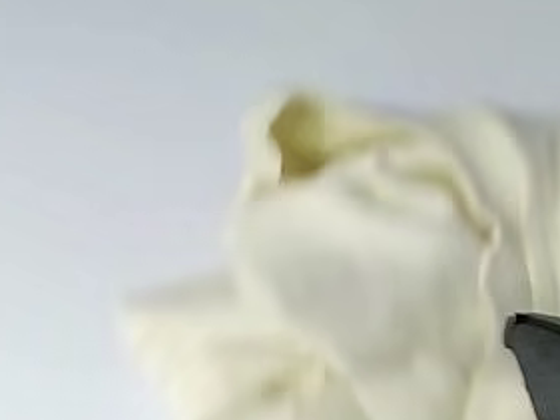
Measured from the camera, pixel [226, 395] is 8.7 inches away.
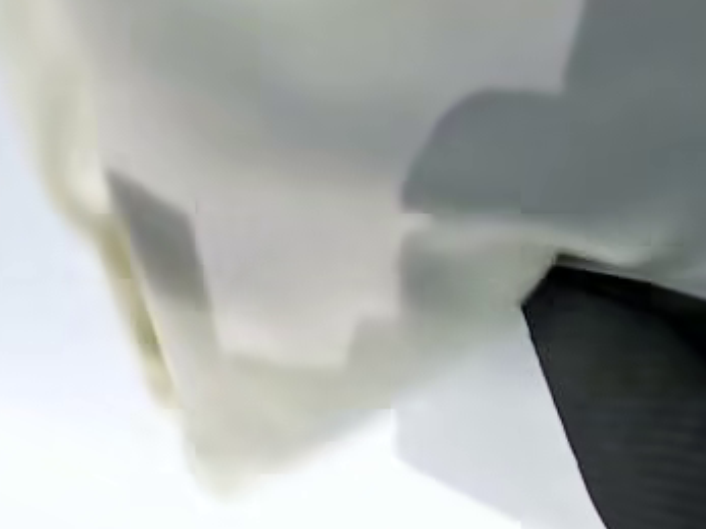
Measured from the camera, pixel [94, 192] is 4.4 inches away.
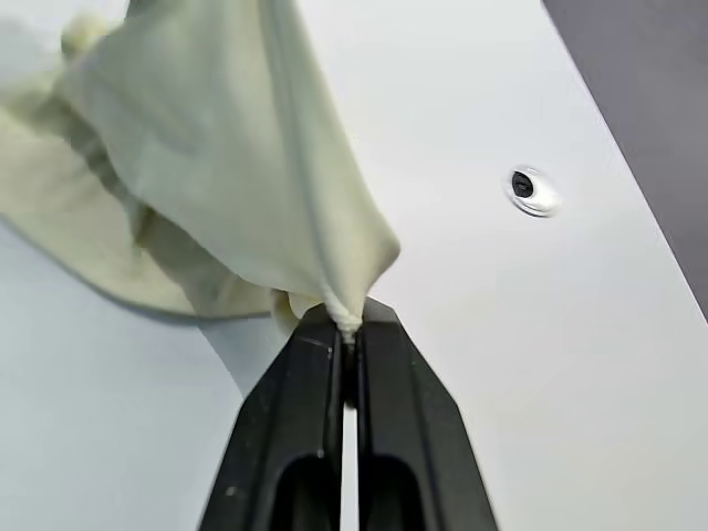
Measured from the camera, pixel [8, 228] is 7.4 inches away.
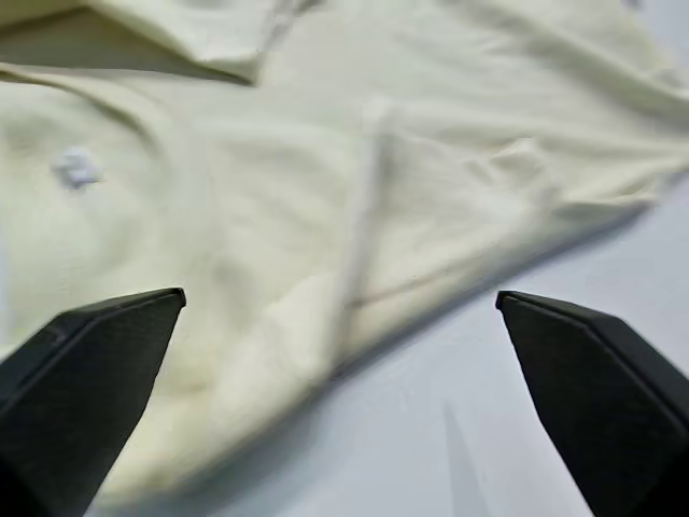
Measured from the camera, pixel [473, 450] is 5.2 inches away.
